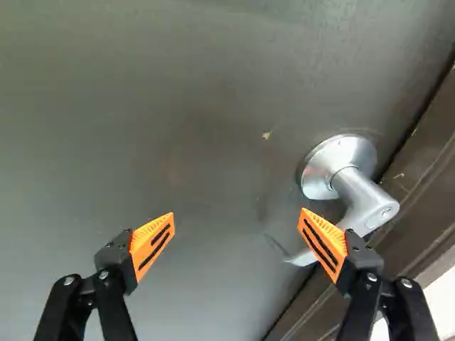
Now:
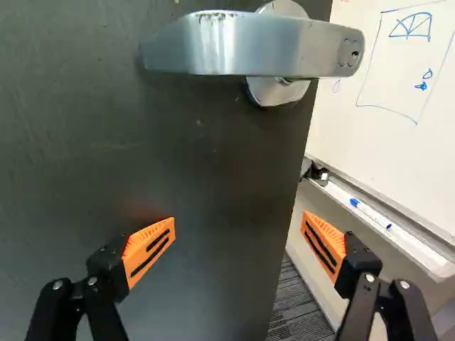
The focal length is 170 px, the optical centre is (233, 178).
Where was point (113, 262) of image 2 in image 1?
on the gripper
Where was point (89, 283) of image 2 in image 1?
on the gripper
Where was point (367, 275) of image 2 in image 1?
on the gripper
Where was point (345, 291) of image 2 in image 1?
on the gripper
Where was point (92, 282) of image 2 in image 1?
on the gripper
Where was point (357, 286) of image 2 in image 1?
on the gripper
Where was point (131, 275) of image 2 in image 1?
on the gripper
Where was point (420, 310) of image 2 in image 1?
on the gripper
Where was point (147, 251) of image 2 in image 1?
on the gripper
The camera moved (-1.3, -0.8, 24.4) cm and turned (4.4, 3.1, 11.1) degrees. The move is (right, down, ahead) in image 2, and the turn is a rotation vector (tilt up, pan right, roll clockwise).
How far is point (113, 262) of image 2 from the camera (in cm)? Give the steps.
In image 1: it moves with the camera, so can't triangulate
Estimated depth: about 10.8 cm
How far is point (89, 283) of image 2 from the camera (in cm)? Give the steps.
In image 1: it moves with the camera, so can't triangulate
Estimated depth: about 10.0 cm
